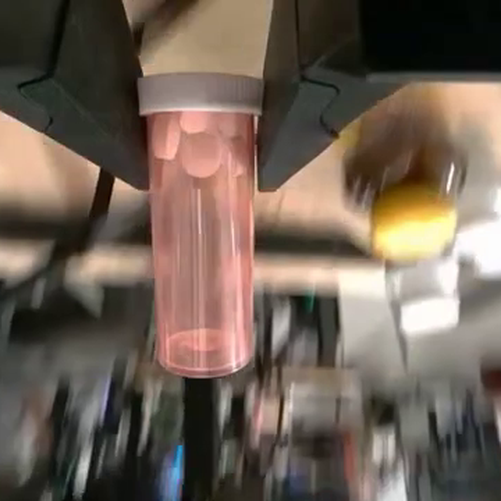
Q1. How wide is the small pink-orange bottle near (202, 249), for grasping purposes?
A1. 0.022 metres

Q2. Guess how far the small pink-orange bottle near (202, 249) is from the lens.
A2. 0.095 metres

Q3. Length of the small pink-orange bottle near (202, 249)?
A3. 0.066 metres

